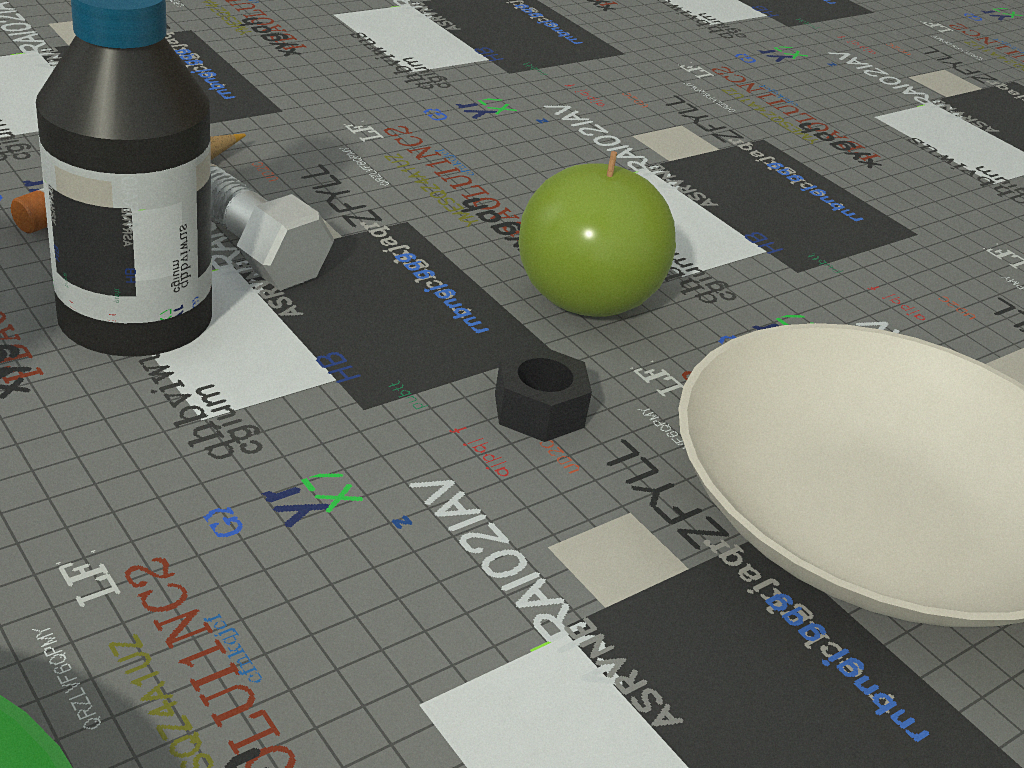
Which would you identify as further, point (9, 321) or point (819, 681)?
point (9, 321)

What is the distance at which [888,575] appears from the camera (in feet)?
1.394

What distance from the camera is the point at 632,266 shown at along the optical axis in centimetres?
50.0

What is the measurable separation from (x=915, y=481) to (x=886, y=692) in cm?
10.3

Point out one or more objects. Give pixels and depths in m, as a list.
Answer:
- bolt (271,231): 0.504 m
- bottle (127,183): 0.430 m

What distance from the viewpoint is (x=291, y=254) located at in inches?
20.12

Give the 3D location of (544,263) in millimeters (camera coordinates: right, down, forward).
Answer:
(13, -48, 507)

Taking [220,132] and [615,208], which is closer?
[615,208]

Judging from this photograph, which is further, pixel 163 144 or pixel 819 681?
pixel 163 144

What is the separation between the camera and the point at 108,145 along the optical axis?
1.382 ft

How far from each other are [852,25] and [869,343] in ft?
1.464

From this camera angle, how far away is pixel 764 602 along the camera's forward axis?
413mm

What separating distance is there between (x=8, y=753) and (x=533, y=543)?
17.7 centimetres

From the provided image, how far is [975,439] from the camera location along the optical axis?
1.571 ft

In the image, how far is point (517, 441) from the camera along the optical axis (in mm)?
462

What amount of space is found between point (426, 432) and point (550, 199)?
4.40 inches

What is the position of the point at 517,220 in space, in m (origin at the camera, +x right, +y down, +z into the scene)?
(0.003, -0.076, 0.592)

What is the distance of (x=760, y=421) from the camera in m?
0.475
